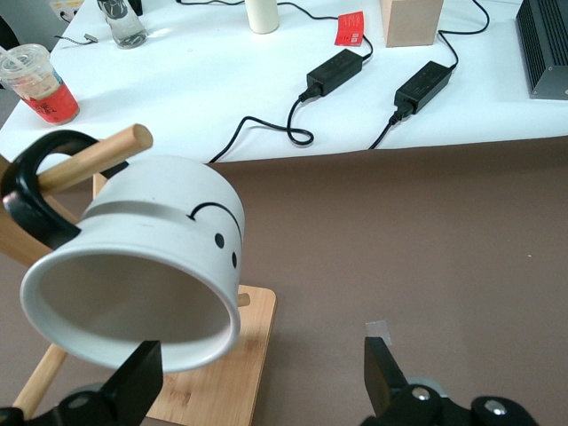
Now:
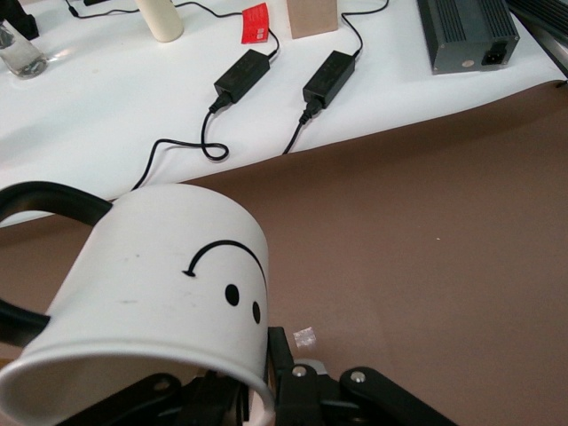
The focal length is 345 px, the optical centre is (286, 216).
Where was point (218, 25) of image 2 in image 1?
[313, 25]
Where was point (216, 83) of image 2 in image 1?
[308, 74]
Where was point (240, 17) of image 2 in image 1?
[336, 21]
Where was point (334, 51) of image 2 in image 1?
[430, 62]
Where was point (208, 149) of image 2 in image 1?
[293, 133]
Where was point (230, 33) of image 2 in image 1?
[324, 34]
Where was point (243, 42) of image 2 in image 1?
[336, 43]
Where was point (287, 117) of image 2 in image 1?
[376, 116]
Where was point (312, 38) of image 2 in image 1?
[406, 49]
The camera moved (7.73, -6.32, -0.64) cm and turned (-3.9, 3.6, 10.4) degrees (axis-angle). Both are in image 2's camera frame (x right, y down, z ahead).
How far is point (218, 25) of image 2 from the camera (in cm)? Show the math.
Match in image 1: (313, 25)
Lens distortion: small
With the camera's turn undone = (313, 25) rotated by (3.9, -3.6, -10.4) degrees = (254, -7)
Shift in x = 254 - 218 = 36 px
Pixels from centre = 254 - 286 = -32 px
Depth = (focal length * move right - pixels from centre * move ahead) / shift = (345 * 7.73 - (-32) * (-0.64)) / 36 = (2666.85 - 20.48) / 36 = 2646.37 / 36 = 73.5 cm
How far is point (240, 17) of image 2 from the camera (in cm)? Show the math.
Match in image 1: (336, 21)
Lens distortion: small
With the camera's turn undone = (336, 21) rotated by (3.9, -3.6, -10.4) degrees = (276, -14)
Shift in x = 276 - 240 = 36 px
Pixels from centre = 276 - 286 = -10 px
Depth = (focal length * move right - pixels from centre * move ahead) / shift = (345 * 7.73 - (-10) * (-0.64)) / 36 = (2666.85 - 6.4) / 36 = 2660.45 / 36 = 73.9 cm
